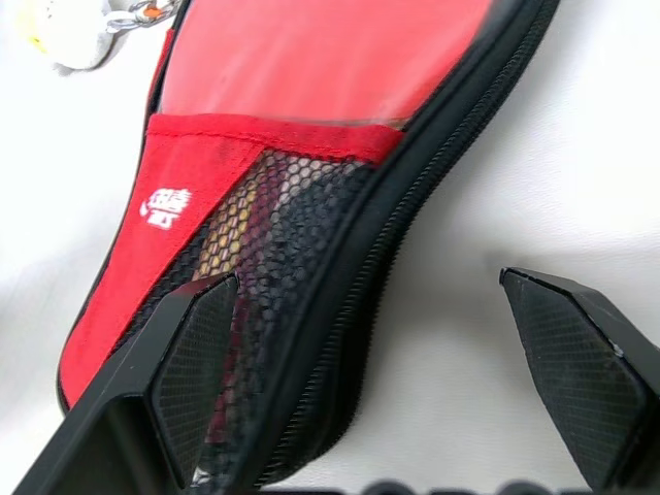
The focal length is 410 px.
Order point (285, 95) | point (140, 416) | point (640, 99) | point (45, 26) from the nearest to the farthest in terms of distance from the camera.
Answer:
point (140, 416) → point (640, 99) → point (285, 95) → point (45, 26)

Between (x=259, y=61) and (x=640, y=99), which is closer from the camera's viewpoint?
(x=640, y=99)

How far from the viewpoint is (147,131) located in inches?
7.23

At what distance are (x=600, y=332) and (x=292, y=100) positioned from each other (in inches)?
4.73

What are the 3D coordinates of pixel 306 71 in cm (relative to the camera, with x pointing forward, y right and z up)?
(14.9, -0.7, 6.5)

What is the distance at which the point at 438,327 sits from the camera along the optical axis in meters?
0.12

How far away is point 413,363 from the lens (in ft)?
0.39

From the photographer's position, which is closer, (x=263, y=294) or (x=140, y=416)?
(x=140, y=416)

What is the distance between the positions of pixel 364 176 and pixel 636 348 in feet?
0.23

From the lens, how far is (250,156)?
140 mm

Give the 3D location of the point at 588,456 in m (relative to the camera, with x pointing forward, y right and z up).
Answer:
(0.071, 0.046, -0.037)

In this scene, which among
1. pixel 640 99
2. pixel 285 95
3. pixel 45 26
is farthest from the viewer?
pixel 45 26

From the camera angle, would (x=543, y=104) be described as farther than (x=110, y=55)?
No

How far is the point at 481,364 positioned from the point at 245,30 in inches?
6.41

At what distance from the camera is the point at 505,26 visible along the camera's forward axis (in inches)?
4.44

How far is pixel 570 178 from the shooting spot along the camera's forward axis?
0.372 ft

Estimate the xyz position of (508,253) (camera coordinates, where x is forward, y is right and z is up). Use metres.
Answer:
(0.115, 0.052, -0.002)

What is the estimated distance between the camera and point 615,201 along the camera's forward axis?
4.25 inches

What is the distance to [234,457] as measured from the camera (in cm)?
9.9

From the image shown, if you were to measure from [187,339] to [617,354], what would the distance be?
0.07 metres

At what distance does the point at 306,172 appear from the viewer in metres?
0.12

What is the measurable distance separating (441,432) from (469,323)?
3.1 centimetres
